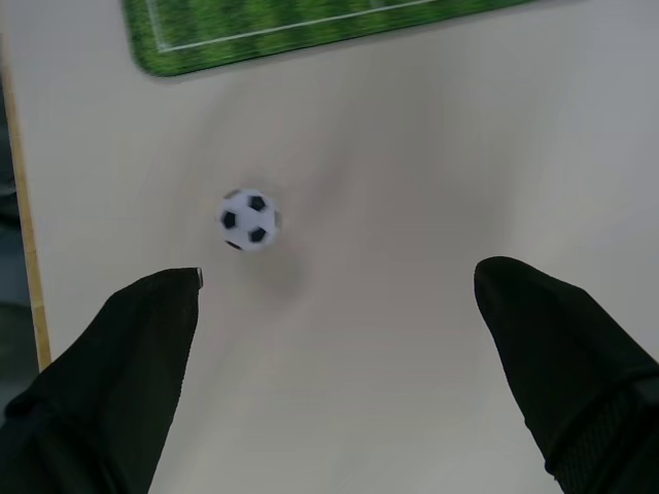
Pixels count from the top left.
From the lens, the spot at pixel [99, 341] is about 6 cm away.
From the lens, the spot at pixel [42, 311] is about 15 cm away.
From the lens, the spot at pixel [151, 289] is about 8 cm away.
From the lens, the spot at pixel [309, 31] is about 19 cm away.
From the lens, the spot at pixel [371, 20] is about 19 cm away.
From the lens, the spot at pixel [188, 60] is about 19 cm away.
